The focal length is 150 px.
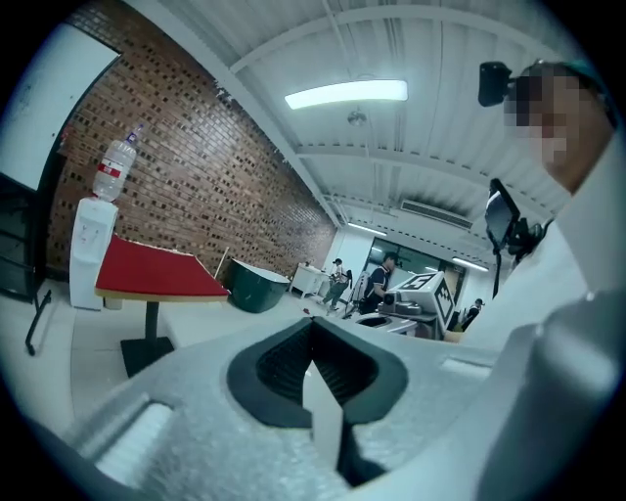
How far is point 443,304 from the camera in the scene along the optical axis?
0.492ft

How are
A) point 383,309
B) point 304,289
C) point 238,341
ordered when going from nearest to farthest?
point 238,341, point 383,309, point 304,289

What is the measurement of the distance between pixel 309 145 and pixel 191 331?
10.356ft

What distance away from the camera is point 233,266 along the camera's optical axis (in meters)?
1.87

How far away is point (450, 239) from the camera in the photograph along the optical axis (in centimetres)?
307.5

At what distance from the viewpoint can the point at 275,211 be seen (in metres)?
2.53

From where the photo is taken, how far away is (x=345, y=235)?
5.12m

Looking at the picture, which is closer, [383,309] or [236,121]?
[383,309]

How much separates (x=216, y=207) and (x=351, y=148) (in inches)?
83.76

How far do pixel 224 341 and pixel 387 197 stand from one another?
3536mm

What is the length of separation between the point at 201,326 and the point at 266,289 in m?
0.93

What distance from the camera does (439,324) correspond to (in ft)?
0.44

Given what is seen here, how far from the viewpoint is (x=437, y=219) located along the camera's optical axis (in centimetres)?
212.6

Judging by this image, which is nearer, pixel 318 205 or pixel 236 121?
pixel 236 121

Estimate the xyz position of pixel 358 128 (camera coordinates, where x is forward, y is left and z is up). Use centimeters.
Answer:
(167.0, -63.0, 164.1)

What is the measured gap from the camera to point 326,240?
492.0 cm

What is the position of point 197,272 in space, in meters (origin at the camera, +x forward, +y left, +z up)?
(0.750, 0.692, -0.150)

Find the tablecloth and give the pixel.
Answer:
(161, 270)
